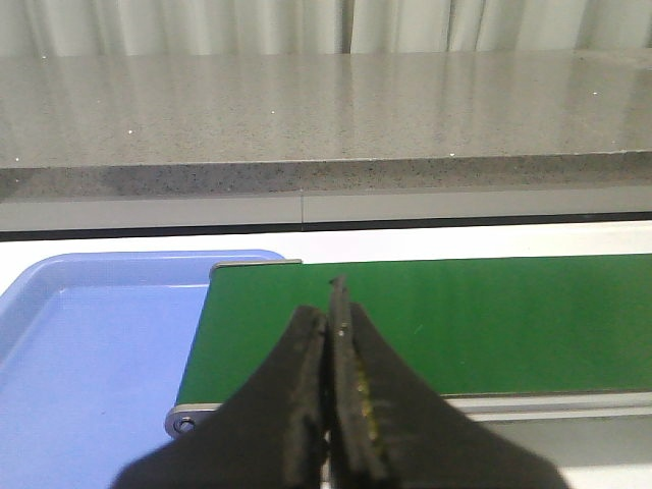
- lens-to-belt @ (428,317) distance (millimetres): 372
- the blue tray @ (83,347) observed depth (millimetres): 436
- closer: the surface at (112,418) or the surface at (386,418): surface at (386,418)
